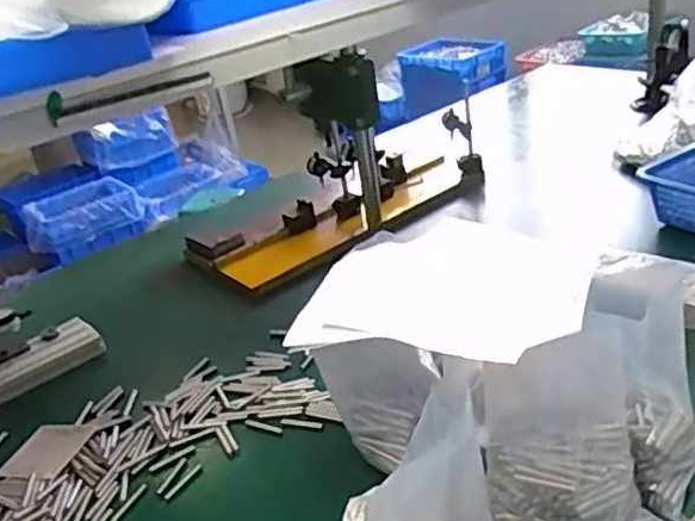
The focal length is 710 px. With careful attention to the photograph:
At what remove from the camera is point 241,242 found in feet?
4.618

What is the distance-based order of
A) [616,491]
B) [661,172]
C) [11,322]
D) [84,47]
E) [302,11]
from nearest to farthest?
[616,491] < [84,47] < [302,11] < [11,322] < [661,172]

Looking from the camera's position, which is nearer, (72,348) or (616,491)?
(616,491)

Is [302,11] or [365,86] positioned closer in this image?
[302,11]

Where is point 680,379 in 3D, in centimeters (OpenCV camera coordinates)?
(34.8, 12.5, 71.6)

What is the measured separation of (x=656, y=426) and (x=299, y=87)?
36.96 inches

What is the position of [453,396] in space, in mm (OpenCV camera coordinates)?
(90, 115, 591)

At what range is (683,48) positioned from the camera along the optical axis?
1.735 meters

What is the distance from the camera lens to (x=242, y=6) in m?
0.803

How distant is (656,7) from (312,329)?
1.632m

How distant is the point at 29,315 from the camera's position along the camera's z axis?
1.185 metres

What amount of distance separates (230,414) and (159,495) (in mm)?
146

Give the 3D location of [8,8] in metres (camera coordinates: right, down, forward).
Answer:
(-0.371, -0.275, 0.827)

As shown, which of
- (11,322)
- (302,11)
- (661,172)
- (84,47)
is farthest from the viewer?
(661,172)

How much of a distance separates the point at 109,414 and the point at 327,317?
463 mm

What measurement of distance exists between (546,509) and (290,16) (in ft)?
1.883

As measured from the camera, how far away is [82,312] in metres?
1.286

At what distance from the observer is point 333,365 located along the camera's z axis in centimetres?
79.9

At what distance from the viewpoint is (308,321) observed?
73.0cm

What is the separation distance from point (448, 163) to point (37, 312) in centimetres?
92.3

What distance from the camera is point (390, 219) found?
1495 mm

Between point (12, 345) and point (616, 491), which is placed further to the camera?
point (12, 345)
